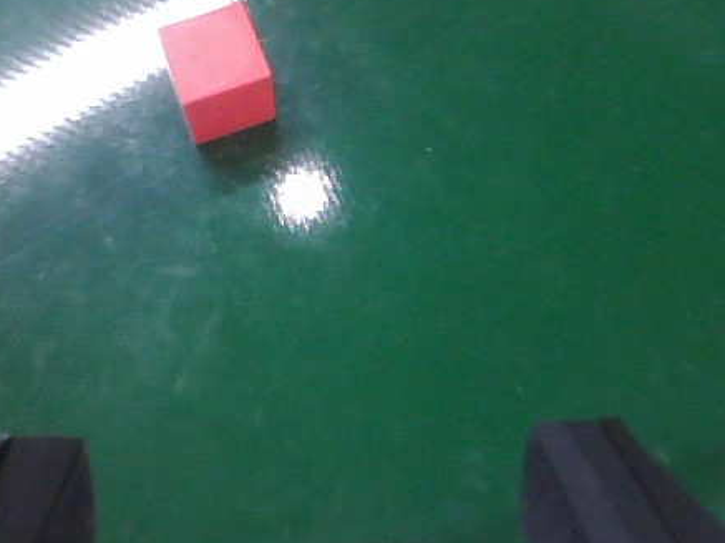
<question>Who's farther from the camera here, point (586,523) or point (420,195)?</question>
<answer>point (420,195)</answer>
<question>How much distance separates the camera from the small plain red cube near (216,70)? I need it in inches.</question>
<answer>11.6</answer>
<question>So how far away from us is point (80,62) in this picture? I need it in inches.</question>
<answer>13.0</answer>
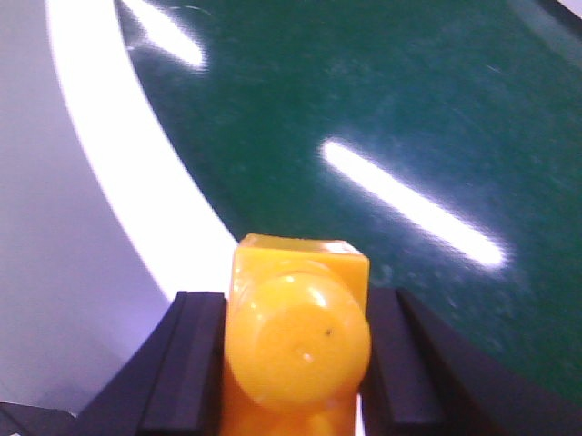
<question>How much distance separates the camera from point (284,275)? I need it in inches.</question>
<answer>3.7</answer>
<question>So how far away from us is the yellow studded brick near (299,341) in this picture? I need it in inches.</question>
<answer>3.5</answer>
